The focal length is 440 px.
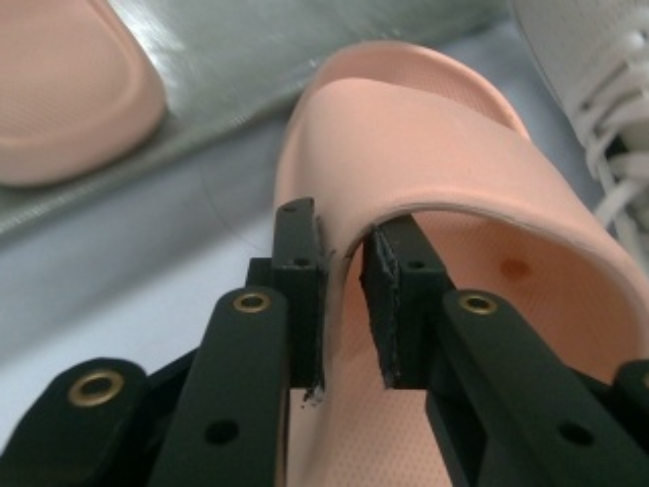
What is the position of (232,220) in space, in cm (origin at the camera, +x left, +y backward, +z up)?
(3.9, -18.6, 1.0)

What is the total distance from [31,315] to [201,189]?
0.264ft

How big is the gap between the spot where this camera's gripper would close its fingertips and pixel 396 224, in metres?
0.023

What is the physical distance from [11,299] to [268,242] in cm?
9.8

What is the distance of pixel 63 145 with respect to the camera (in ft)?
0.528

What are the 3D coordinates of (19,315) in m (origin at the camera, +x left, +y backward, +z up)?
(0.111, -0.156, -0.026)

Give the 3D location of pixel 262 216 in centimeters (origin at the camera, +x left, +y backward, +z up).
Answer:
(2.7, -18.9, 1.2)

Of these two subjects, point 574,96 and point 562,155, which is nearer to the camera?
point 574,96

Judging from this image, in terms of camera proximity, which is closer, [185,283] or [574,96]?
[185,283]

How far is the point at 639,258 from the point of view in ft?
0.561

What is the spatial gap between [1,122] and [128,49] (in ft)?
0.194

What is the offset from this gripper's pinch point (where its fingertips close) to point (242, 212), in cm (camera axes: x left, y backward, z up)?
(4.2, -7.5, 2.1)

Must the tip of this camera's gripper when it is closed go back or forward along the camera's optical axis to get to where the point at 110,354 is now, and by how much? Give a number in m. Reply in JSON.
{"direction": "forward", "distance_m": 0.040}

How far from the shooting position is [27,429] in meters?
0.052

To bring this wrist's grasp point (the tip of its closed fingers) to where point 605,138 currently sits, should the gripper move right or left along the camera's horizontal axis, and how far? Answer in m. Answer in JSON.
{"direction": "right", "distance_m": 0.106}

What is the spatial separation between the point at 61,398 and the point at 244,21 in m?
0.238

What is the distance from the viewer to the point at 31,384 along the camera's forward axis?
0.480ft

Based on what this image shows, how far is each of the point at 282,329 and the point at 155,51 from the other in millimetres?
209

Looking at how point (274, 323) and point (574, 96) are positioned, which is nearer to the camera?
point (274, 323)

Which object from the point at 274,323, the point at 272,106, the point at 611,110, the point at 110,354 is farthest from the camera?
the point at 272,106

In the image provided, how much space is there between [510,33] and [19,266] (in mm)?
290

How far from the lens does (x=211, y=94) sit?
21.5 cm

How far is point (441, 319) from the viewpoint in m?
0.074

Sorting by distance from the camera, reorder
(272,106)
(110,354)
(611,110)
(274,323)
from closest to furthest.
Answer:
(274,323) < (110,354) < (611,110) < (272,106)

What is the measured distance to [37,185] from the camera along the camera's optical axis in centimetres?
17.3

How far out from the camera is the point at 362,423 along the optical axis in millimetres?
135

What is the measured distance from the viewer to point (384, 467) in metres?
0.127
